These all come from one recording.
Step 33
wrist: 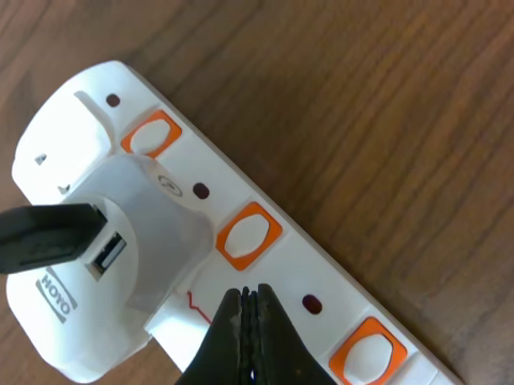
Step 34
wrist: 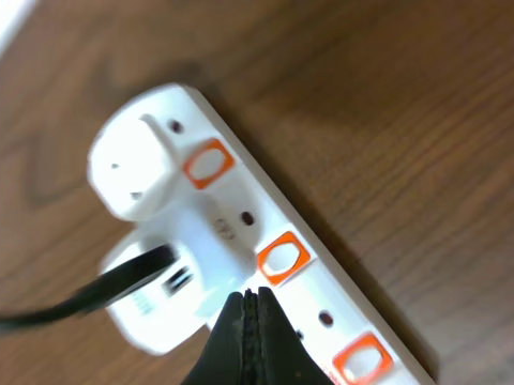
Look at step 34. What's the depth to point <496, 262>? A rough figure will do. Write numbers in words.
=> Fifteen centimetres.
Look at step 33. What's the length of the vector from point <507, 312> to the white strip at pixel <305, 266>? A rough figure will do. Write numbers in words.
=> Seven centimetres.
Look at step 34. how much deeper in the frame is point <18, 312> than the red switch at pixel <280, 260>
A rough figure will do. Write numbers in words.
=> Ten centimetres.
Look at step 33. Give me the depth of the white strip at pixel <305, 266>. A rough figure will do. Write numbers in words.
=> Twelve centimetres.
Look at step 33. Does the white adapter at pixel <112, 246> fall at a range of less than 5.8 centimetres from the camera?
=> No.
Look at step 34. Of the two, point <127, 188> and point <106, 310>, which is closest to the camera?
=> Point <127, 188>.
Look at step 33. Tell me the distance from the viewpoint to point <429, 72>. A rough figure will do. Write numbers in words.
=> Thirteen centimetres.
